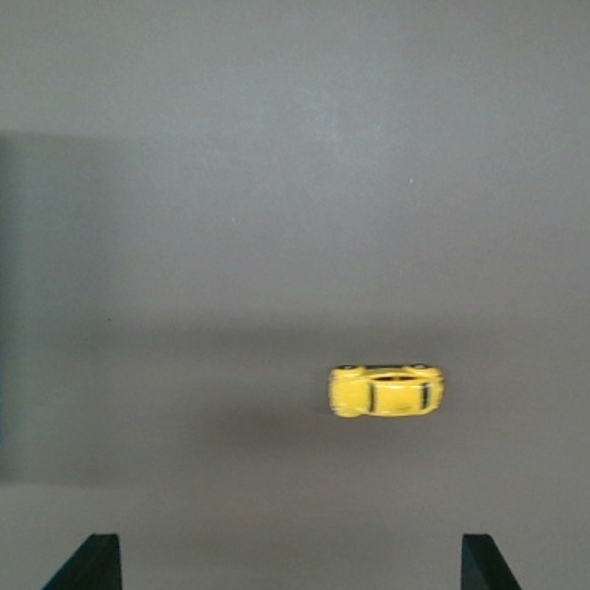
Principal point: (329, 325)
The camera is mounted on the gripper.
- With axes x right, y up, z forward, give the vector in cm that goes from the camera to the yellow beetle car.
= [5.3, -5.9, 51.1]
